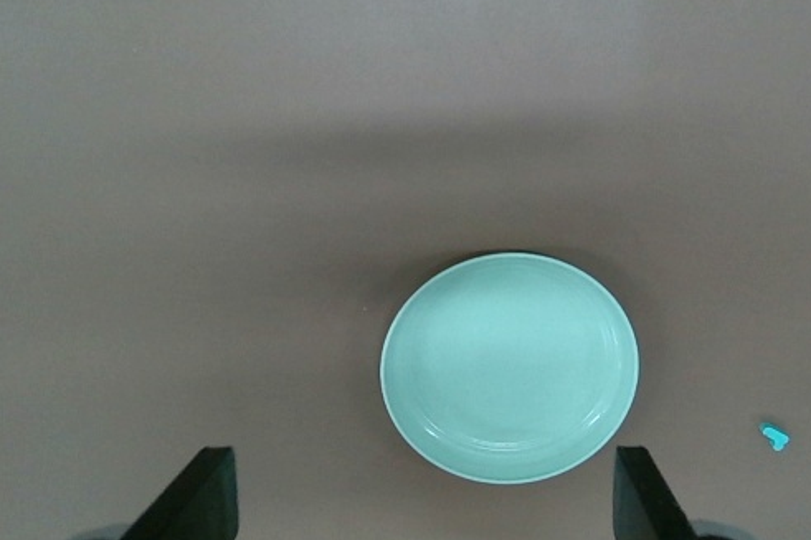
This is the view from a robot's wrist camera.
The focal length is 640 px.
<question>Please say if the green plate near (x=512, y=352) is on the left or right of the tool.</question>
<answer>right</answer>
<question>From the fingertips, how far forward (along the gripper axis) is the green plate near (x=512, y=352) in centimeters? No need to be exact. Write numbers in words.</question>
<answer>thirty-four centimetres</answer>
